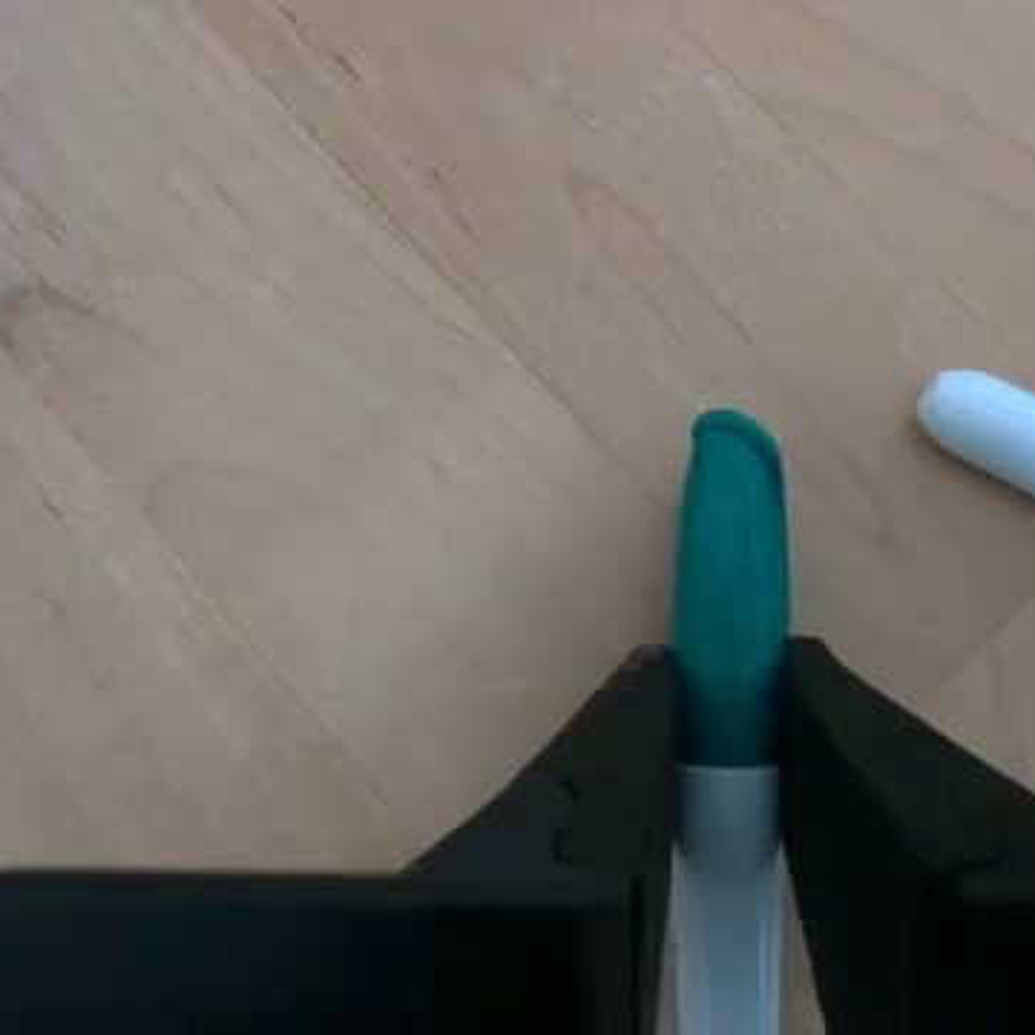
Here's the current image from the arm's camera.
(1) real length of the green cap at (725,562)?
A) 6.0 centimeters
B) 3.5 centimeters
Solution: B
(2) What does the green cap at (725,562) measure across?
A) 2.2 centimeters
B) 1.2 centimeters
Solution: B
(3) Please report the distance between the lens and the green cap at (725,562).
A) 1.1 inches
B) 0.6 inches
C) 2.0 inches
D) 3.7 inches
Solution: D
